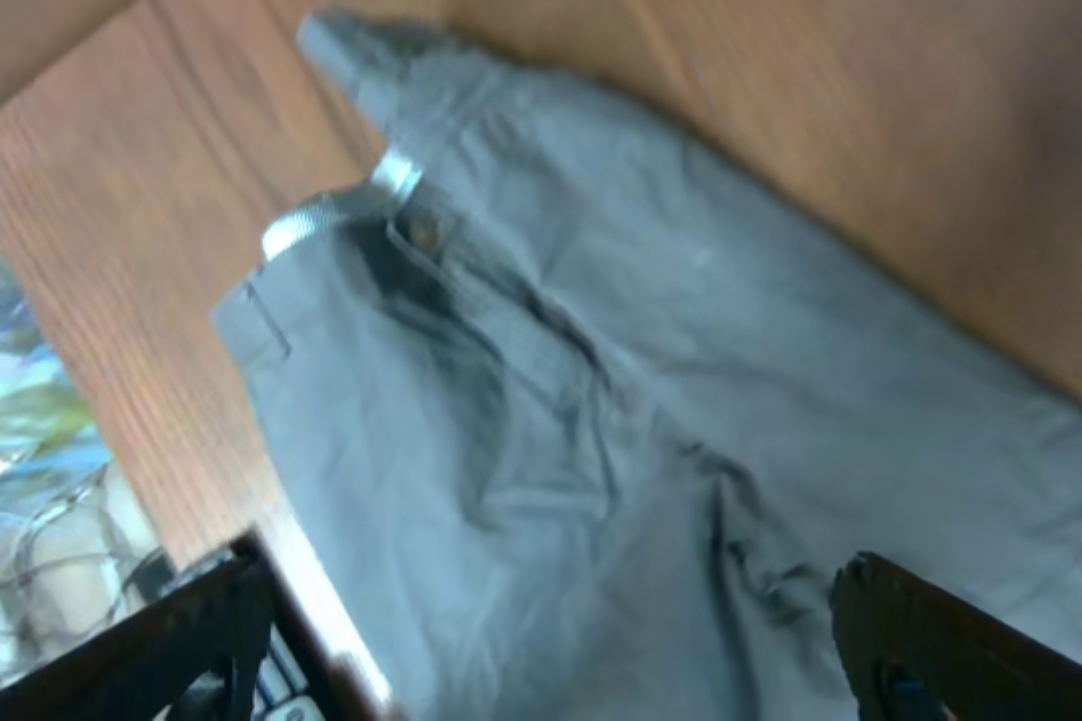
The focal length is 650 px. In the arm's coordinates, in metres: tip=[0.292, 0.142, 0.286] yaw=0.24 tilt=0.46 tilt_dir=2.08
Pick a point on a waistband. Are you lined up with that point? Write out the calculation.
Waistband: pixel (337, 201)
Spot straight below the gripper: (614, 413)
Error right in the picture ≈ -0.153 m
Error up in the picture ≈ 0.119 m
Picture right, in the arm's axes = (cos(yaw), sin(yaw)) = (cos(0.24), sin(0.24)) = (0.971, 0.238)
Picture up, in the arm's axes = (-sin(yaw), cos(yaw)) = (-0.238, 0.971)
Move = error right × picture right + error up × picture up = -0.153 × (0.971, 0.238) + 0.119 × (-0.238, 0.971) = (-0.177, 0.079) m
Goal = tip + move = (0.292, 0.142) + (-0.177, 0.079) = (0.115, 0.221) m
Length of the move = √((-0.177)² + 0.079²) = 0.194 m
Lined up (within 0.02 m)? 0.194 ≥ 0.02, so no
